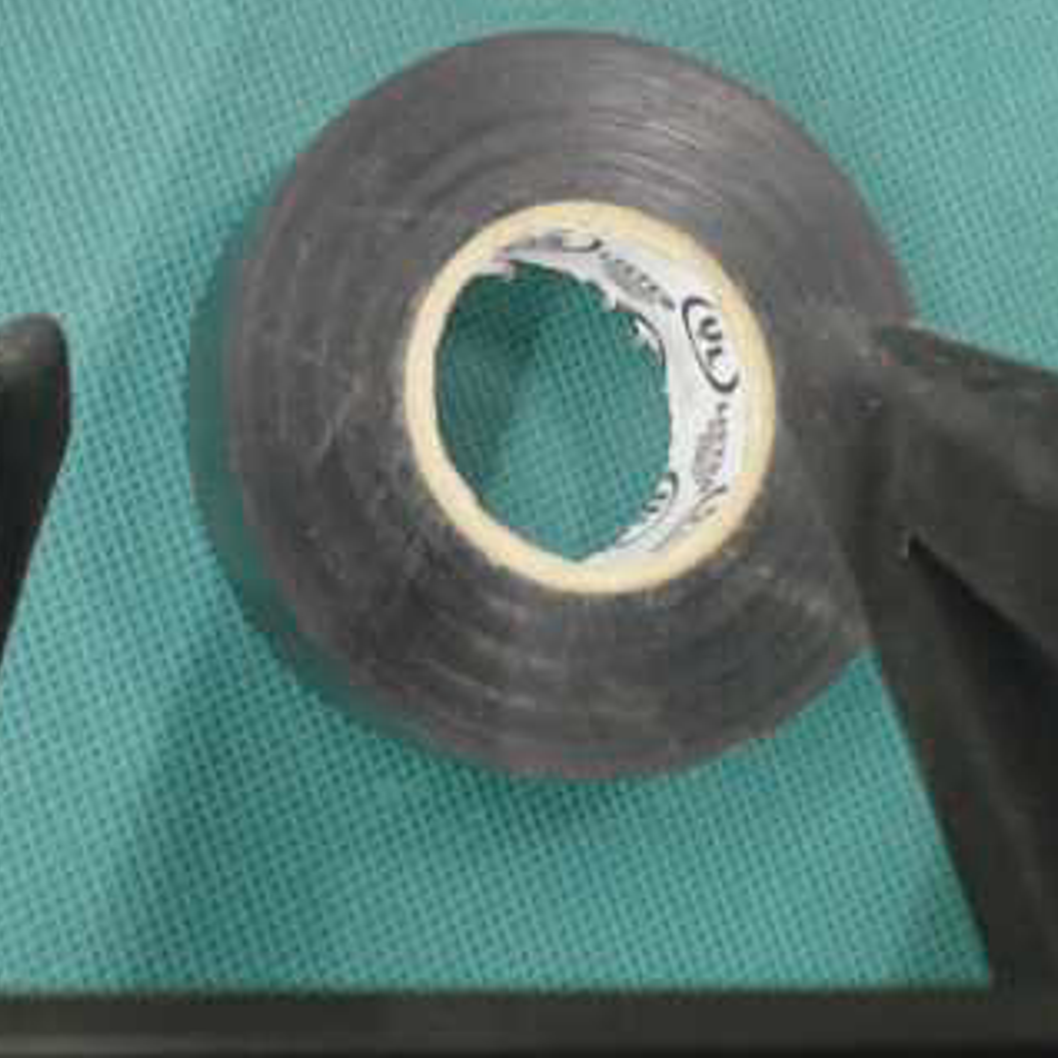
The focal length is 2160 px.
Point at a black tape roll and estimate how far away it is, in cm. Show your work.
Location: (603, 161)
Endpoints: (492, 764), (591, 35)
Apparent span = √((591 − 492)² + (764 − 35)²) = 736 px
True span ≈ 6.9 cm
Depth = focal length × true span ÷ apparent span = 2160 × 6.9 ÷ 736 = 20.2 cm
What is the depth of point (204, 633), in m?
0.207
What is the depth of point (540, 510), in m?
0.216
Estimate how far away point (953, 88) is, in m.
0.238
